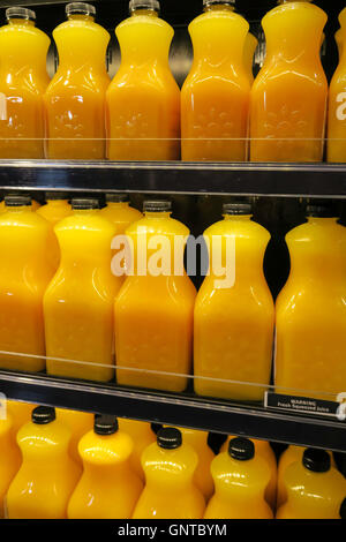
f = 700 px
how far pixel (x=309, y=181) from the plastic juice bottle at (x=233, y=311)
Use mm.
approximately 207 mm
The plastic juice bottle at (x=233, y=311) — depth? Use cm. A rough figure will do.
approximately 95 cm
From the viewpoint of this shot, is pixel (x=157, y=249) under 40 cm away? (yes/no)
no
